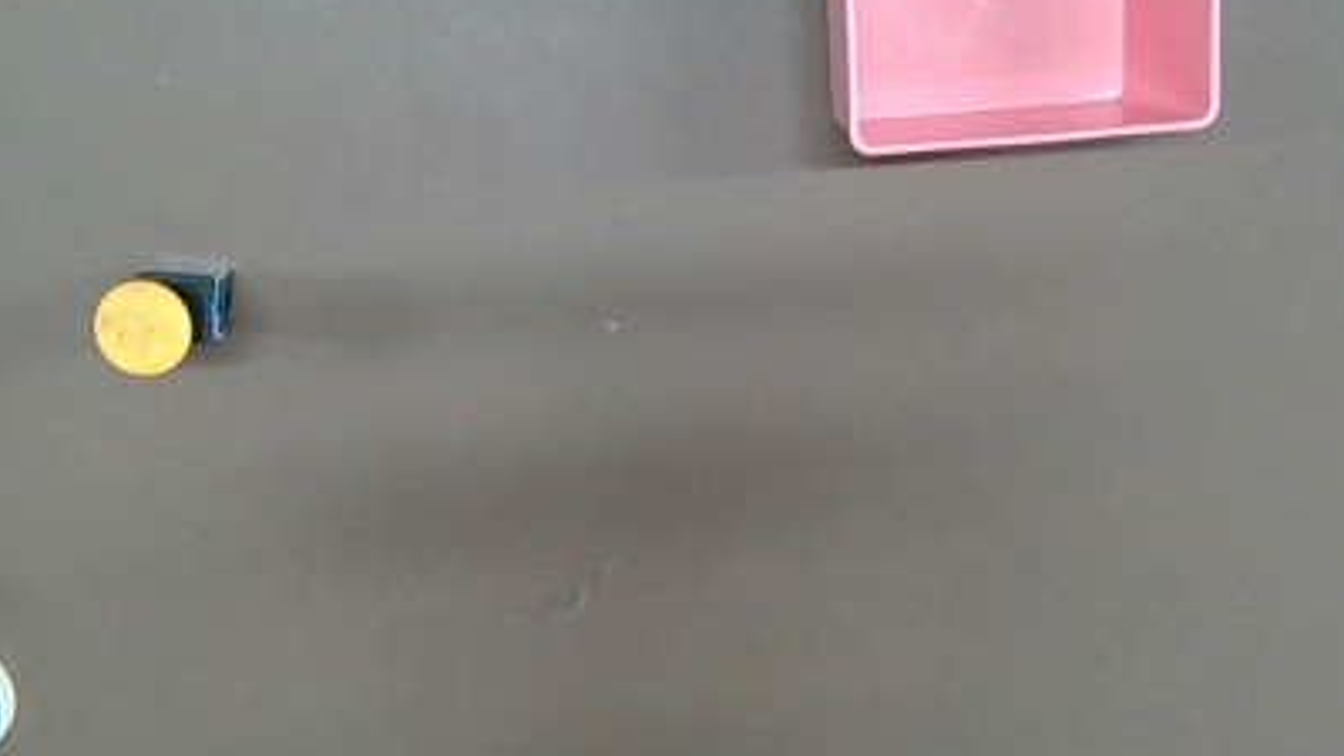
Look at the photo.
- check: width of the yellow button < 6 centimeters?
- Yes.
- distance camera the yellow button
(Unit: cm) Answer in a sentence.
- That's 52.4 centimeters.
